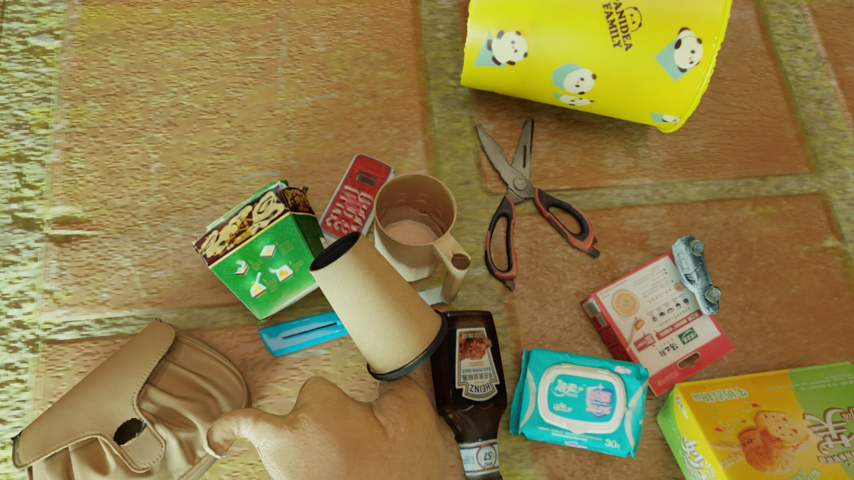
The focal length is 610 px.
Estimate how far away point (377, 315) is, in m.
0.543
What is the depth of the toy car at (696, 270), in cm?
66.5
